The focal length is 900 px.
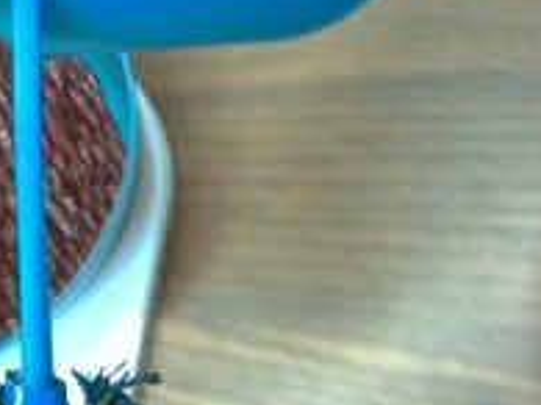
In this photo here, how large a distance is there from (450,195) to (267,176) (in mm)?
72

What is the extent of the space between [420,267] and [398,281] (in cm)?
1.0

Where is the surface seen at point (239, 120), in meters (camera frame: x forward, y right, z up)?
(0.399, -0.014, 0.036)

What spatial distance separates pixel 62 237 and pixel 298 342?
0.104m

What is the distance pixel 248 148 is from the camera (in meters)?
0.396

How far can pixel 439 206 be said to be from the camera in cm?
38.1

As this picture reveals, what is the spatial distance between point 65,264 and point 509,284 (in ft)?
0.552

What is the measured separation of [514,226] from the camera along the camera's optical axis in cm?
37.7

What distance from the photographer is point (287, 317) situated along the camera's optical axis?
379mm

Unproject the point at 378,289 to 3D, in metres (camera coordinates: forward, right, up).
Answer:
(0.377, 0.040, -0.033)

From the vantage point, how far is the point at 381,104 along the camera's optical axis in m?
0.393

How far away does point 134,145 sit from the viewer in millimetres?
326

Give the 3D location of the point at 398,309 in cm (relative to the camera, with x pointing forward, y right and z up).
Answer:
(37.5, 4.7, -4.0)

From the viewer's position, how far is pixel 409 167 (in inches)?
15.21

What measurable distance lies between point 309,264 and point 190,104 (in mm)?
87

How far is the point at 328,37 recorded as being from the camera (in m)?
0.402

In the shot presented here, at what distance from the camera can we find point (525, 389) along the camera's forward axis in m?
0.364
